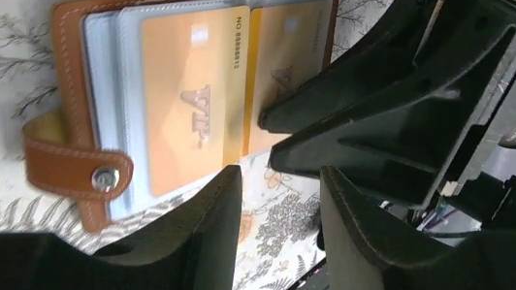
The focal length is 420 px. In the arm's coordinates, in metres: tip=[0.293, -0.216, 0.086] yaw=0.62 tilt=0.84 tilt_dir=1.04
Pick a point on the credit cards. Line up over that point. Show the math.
Credit cards: at (189, 112)
Going straight down, the gripper lands at: (182, 105)
Error right in the picture ≈ 0.002 m
Error up in the picture ≈ -0.005 m
Picture right, in the arm's axes = (cos(yaw), sin(yaw)) = (cos(0.62), sin(0.62)) = (0.814, 0.581)
Picture up, in the arm's axes = (-sin(yaw), cos(yaw)) = (-0.581, 0.814)
Move = error right × picture right + error up × picture up = 0.002 × (0.814, 0.581) + (-0.005) × (-0.581, 0.814) = (0.005, -0.003) m
New position = tip + move = (0.293, -0.216) + (0.005, -0.003) = (0.298, -0.219) m
Distance to move = √(0.005² + (-0.003)²) = 0.006 m
Lined up to begin with (within 0.02 m)? 0.006 < 0.02, so yes
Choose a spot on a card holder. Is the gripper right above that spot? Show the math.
Card holder: at (75, 64)
Going straight down, the gripper lands at: (182, 105)
Error right in the picture ≈ -0.038 m
Error up in the picture ≈ 0.031 m
Picture right, in the arm's axes = (cos(yaw), sin(yaw)) = (cos(0.62), sin(0.62)) = (0.814, 0.581)
Picture up, in the arm's axes = (-sin(yaw), cos(yaw)) = (-0.581, 0.814)
Move = error right × picture right + error up × picture up = -0.038 × (0.814, 0.581) + 0.031 × (-0.581, 0.814) = (-0.049, 0.003) m
New position = tip + move = (0.293, -0.216) + (-0.049, 0.003) = (0.244, -0.213) m
Distance to move = √((-0.049)² + 0.003²) = 0.049 m
Lined up (within 0.02 m)? 0.049 ≥ 0.02, so no
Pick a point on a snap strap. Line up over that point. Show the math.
Snap strap: at (78, 165)
Going straight down, the gripper lands at: (182, 105)
Error right in the picture ≈ -0.051 m
Error up in the picture ≈ 0.001 m
Picture right, in the arm's axes = (cos(yaw), sin(yaw)) = (cos(0.62), sin(0.62)) = (0.814, 0.581)
Picture up, in the arm's axes = (-sin(yaw), cos(yaw)) = (-0.581, 0.814)
Move = error right × picture right + error up × picture up = -0.051 × (0.814, 0.581) + 0.001 × (-0.581, 0.814) = (-0.042, -0.029) m
New position = tip + move = (0.293, -0.216) + (-0.042, -0.029) = (0.251, -0.245) m
Distance to move = √((-0.042)² + (-0.029)²) = 0.051 m
Lined up to begin with (within 0.02 m)? 0.051 ≥ 0.02, so no
